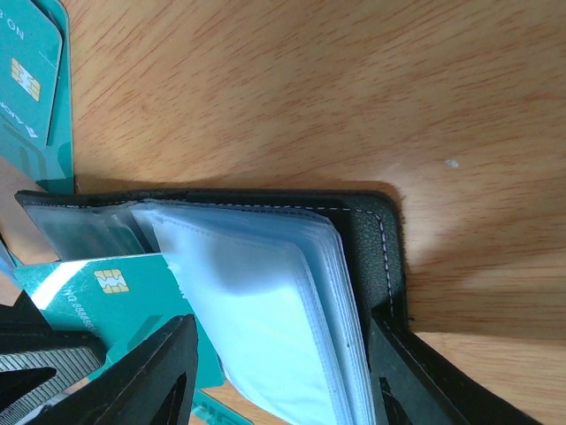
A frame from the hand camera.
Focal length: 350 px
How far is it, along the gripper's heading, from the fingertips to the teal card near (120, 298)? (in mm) 23 millimetres.
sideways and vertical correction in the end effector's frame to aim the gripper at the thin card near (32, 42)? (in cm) 6.8 centimetres to the left and 7.2 centimetres up.
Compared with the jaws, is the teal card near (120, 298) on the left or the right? Left.
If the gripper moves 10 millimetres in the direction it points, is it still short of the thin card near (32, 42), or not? Yes.
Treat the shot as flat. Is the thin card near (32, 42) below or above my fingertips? Above.
